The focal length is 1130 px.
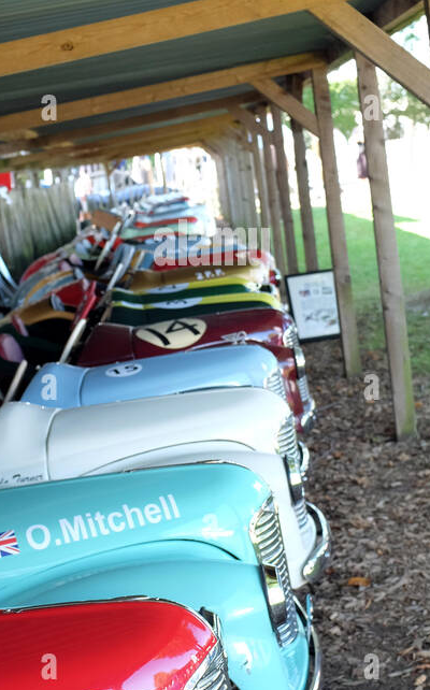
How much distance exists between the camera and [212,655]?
10.0 ft

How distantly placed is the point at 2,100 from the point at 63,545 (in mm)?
8798

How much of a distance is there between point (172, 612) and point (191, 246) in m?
9.70

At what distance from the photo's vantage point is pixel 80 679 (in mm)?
2822

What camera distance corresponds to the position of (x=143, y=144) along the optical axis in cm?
2754

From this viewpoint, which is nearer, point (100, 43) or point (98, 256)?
point (100, 43)

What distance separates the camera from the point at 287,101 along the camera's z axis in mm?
11759

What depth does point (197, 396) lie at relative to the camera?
530cm

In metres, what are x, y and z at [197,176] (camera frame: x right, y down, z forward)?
(-1.10, -10.43, 69.82)

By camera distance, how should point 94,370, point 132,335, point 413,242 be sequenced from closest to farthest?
point 94,370 < point 132,335 < point 413,242

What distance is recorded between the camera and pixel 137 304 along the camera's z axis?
891 centimetres

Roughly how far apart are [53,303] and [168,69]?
416 cm

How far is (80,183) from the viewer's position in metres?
39.2

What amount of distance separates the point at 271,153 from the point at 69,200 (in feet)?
55.5

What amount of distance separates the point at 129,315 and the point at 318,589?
301cm

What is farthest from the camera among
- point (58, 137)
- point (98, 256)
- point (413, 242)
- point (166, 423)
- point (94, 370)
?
point (413, 242)

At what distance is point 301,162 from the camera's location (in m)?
13.3

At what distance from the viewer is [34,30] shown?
7599mm

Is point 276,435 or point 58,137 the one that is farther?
point 58,137

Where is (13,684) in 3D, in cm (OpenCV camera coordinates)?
(-50, 83, 283)

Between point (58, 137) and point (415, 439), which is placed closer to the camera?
point (415, 439)

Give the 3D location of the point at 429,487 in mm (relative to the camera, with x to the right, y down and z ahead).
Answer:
(1438, 952, 7651)

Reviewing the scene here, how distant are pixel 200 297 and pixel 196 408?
4.09 metres
